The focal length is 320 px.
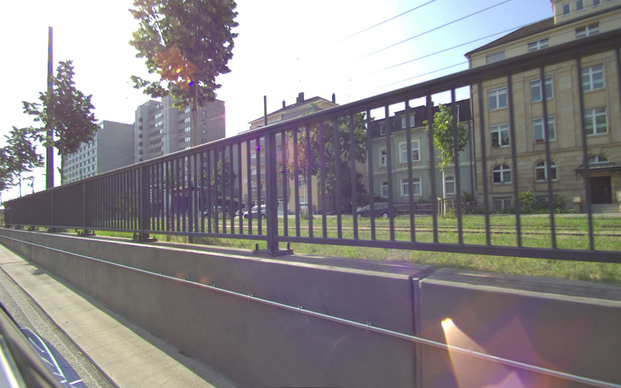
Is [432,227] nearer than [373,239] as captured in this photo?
No

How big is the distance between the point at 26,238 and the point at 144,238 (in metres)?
2.82

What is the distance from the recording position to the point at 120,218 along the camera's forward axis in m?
4.63

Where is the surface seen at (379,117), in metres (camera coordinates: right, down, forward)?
(0.46, -0.46, 2.01)

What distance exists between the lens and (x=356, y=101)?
2064 millimetres

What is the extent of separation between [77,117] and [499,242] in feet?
48.6

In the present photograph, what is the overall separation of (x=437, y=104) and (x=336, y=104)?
2.01 feet

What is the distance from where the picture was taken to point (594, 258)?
3.29 meters

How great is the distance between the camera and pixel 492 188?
153 cm

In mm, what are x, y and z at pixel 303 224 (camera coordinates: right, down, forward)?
(-96, 1370, 14559)

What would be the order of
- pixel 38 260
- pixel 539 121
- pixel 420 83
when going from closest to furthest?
1. pixel 420 83
2. pixel 38 260
3. pixel 539 121

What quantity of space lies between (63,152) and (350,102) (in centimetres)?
1475

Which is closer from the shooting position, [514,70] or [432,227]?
[514,70]

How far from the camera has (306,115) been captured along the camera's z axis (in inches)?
89.5

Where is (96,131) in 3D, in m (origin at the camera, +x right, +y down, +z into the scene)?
(-8.69, -2.48, 13.42)

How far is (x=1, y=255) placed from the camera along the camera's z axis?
28.7 ft

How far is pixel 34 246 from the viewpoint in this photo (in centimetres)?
761

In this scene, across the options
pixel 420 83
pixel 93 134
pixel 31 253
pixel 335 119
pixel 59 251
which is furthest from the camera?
pixel 93 134

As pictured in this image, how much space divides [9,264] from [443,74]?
9915 millimetres

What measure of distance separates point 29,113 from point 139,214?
11.6 meters

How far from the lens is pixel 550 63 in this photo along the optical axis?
1.42 meters

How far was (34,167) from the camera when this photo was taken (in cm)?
1989

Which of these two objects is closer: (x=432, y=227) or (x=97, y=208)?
(x=97, y=208)
